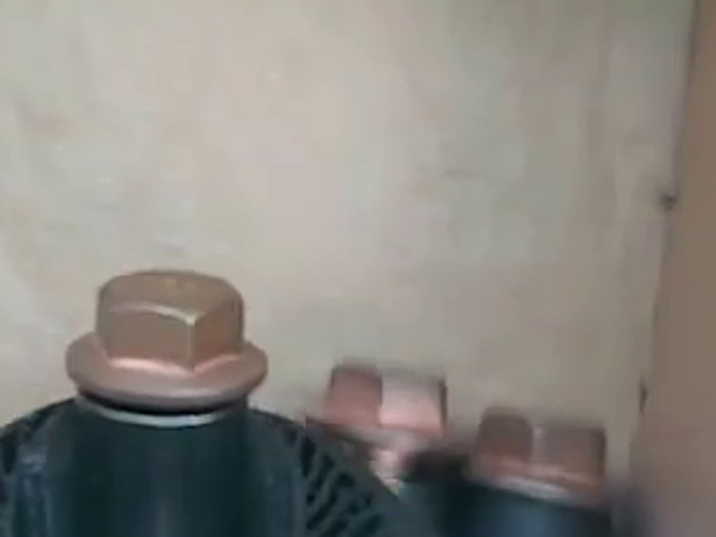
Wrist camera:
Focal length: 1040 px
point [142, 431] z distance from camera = 10.9 centimeters
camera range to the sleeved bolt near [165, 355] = 10.9 centimeters
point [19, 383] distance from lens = 15.5 centimeters
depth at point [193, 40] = 16.4 centimeters
